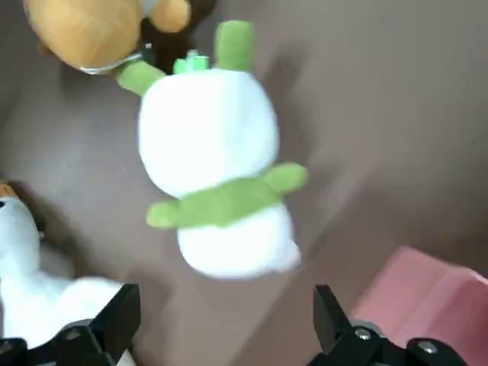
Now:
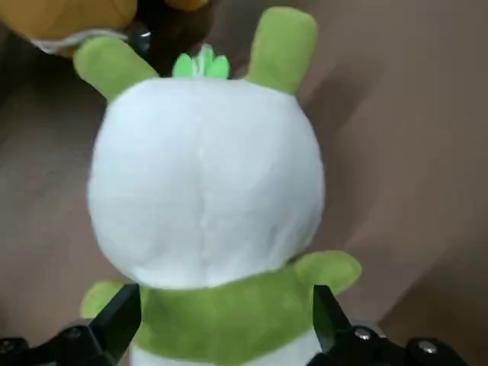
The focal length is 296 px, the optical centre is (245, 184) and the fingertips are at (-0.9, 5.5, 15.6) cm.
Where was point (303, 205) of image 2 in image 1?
[262, 137]
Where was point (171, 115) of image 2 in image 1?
[180, 95]
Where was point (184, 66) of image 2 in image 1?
[180, 66]
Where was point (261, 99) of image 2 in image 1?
[227, 79]
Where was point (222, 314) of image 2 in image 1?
[223, 199]
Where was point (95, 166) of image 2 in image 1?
[140, 133]
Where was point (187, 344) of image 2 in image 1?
[206, 218]
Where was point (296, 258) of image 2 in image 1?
[265, 172]
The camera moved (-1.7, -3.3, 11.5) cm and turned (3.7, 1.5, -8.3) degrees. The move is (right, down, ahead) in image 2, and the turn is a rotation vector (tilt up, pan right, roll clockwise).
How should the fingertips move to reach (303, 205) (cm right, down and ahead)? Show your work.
In image 1: (262, 137)
Lens distortion: small
With the camera's turn undone = (262, 137) rotated by (-3.7, -1.5, 8.3) degrees = (259, 159)
Shift in y = 159 - 205 = -46 px
Pixels from centre = 159 - 184 = -25 px
Depth = (focal length · move down - pixels from centre · move ahead) / shift = (296 · (-3.3) - (-25) · 11.5) / (-46) = (-976.8 - (-287.5)) / (-46) = -689.3 / (-46) = 15.0 cm
Right of the camera = (x - centre x) · depth / focal length = (303 - 245) · 15.0 / 296 = 2.9 cm
Down from the camera = (y - centre y) · depth / focal length = (205 - 184) · 15.0 / 296 = 1.1 cm
Offset = (right, down, depth) - fingertips = (2.9, 1.1, 15.0) - (-0.9, 5.5, 15.6) = (3.8, -4.4, -0.6) cm
Between the fingers? no
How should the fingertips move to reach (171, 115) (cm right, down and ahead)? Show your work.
In image 1: (180, 95)
Lens distortion: small, but there's too little parallax to triangulate reliably
Depth by eye ≈ 13.6 cm
Right of the camera = (x - centre x) · depth / focal length = (171 - 245) · 13.6 / 296 = -3.4 cm
Down from the camera = (y - centre y) · depth / focal length = (115 - 184) · 13.6 / 296 = -3.2 cm
Offset = (right, down, depth) - fingertips = (-3.4, -3.2, 13.6) - (-0.9, 5.5, 15.6) = (-2.5, -8.7, -2.0) cm
Between the fingers? no
